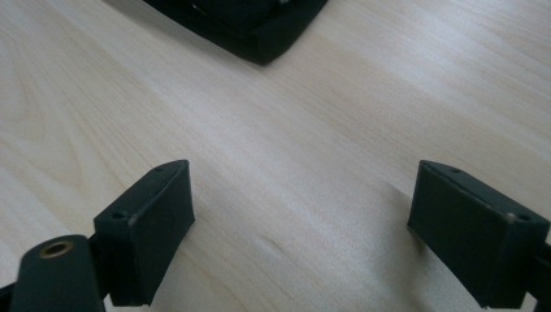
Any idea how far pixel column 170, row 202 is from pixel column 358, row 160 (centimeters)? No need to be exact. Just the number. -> 8
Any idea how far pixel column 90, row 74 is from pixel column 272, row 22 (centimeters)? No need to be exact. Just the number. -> 9
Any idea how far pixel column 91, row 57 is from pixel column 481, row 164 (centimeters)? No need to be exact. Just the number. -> 19
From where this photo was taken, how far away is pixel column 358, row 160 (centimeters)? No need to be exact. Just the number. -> 12
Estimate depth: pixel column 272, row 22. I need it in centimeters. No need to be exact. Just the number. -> 14
